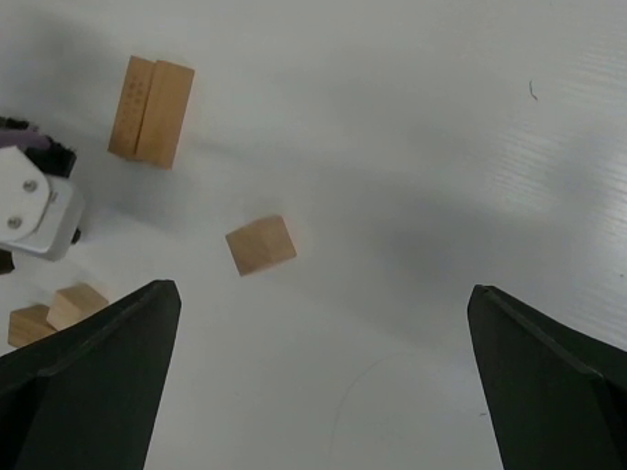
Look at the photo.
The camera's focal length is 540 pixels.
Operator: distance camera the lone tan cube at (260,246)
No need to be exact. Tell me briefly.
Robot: Close to 14 inches.
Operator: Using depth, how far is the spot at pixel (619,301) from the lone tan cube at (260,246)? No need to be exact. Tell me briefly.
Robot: The distance is about 8 inches.
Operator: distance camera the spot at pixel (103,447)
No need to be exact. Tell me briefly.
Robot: The spot at pixel (103,447) sits about 4 inches away.
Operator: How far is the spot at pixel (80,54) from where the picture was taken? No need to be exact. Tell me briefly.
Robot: It's 17 inches away.
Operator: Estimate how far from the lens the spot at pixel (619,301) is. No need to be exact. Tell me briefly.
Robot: Depth: 11 inches.
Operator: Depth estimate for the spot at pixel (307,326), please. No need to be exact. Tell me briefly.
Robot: 14 inches.
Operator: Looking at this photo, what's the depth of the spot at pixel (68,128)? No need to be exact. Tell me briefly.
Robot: Approximately 18 inches.
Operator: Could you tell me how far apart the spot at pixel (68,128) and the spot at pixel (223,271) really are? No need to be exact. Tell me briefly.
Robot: I get 7 inches.
